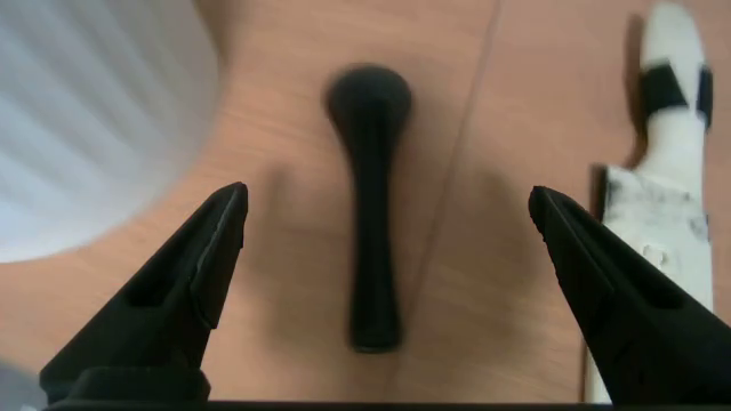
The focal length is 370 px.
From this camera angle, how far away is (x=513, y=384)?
0.571 ft

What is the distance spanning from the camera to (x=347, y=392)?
171 mm

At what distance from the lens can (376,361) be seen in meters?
0.176

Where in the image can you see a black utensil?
(368, 228)
